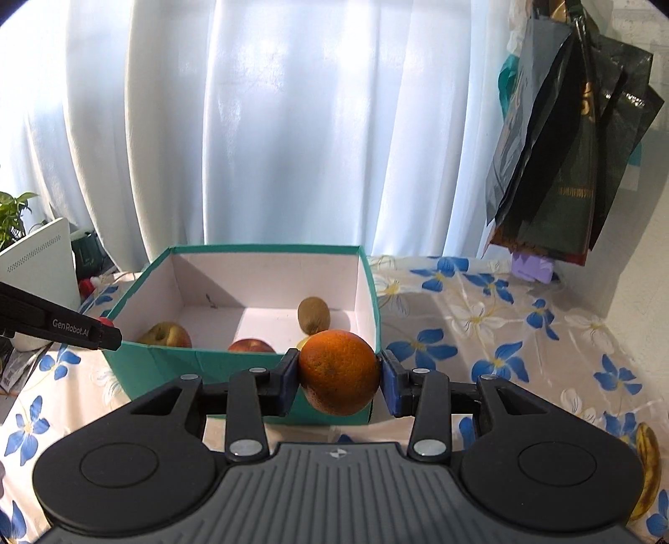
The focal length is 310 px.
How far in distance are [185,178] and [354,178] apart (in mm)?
319

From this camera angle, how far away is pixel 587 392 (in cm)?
30.9

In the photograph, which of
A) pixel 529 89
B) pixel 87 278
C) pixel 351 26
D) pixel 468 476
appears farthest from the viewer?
pixel 87 278

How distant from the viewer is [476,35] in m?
0.39

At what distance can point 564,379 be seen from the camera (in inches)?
13.26

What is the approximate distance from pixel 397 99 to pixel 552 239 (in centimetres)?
34.9

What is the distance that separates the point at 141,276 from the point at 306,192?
0.34m

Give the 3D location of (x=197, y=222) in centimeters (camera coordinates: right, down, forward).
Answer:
(-27.8, -11.6, 56.6)

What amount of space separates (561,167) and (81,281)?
2.736ft

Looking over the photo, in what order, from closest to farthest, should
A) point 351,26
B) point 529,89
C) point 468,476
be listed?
point 468,476, point 529,89, point 351,26

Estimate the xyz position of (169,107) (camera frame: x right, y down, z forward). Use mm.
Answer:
(-298, -306, 428)

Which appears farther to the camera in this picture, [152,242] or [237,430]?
[152,242]

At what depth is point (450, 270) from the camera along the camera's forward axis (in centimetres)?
56.9

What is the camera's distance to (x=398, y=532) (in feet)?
0.12

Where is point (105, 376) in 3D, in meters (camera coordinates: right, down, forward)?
(-0.313, 0.127, 0.319)

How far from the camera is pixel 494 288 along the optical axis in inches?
21.13

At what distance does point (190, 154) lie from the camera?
0.49 meters

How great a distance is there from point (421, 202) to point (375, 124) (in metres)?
0.17

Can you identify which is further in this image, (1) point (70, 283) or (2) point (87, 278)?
(2) point (87, 278)

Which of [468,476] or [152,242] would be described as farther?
[152,242]

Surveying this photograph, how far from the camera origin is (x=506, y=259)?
0.59 metres

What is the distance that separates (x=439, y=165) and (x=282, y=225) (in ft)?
1.06

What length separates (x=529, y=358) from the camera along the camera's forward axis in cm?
36.3
